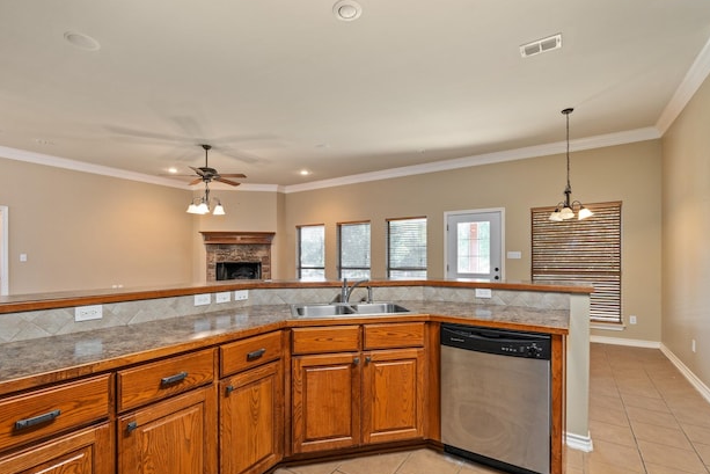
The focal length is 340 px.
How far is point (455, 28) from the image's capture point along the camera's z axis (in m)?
2.30

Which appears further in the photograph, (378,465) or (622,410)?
(622,410)

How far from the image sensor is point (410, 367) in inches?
88.7

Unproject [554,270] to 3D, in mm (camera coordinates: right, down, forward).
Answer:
(2894, 489, 4970)

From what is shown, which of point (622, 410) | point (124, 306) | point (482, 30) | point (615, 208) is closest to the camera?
point (124, 306)

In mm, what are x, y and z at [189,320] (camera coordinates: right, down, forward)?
(-1030, 518, 2095)

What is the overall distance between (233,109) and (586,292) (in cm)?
359

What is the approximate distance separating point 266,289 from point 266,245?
5.06 meters

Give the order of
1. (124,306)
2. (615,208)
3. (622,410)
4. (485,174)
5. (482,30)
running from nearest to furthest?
(124,306)
(482,30)
(622,410)
(615,208)
(485,174)

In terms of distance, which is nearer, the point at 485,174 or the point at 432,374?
the point at 432,374

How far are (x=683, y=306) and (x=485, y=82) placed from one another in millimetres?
3170

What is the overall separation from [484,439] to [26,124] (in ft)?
18.5

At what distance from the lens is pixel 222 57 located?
263cm

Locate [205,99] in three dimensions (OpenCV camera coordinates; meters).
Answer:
(-1.49, -1.37, 3.36)

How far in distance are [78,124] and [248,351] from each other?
12.8 feet

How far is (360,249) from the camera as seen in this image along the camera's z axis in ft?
22.8

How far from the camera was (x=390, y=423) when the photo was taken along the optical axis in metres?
2.24

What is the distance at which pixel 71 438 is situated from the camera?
120 centimetres

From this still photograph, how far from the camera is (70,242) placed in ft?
18.2

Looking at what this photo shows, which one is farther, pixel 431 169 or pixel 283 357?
pixel 431 169

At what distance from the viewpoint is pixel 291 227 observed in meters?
7.81

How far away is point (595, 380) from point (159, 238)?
7413 mm

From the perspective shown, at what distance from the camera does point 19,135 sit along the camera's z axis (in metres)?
4.30
